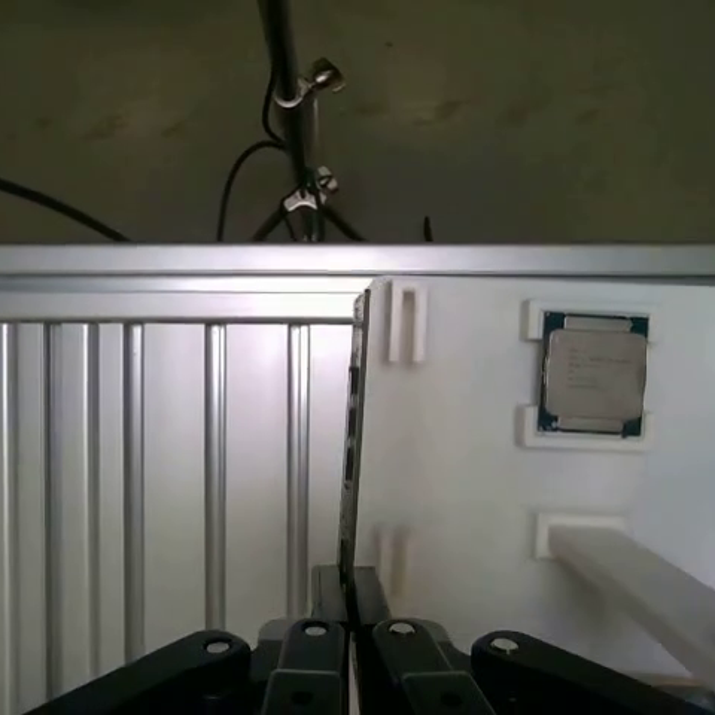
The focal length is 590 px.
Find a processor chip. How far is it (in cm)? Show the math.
Location: (593, 353)
Opposite edges: (589, 432), (597, 316)
Apparent size = √((597 − 589)² + (432 − 316)²) = 116 px
Actual size ≈ 5.0 cm
Distance = focal length × actual size ÷ apparent size = 590 × 5.0 ÷ 116 = 25.4 cm
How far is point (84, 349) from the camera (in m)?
0.28
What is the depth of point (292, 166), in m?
0.62
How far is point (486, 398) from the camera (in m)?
0.27
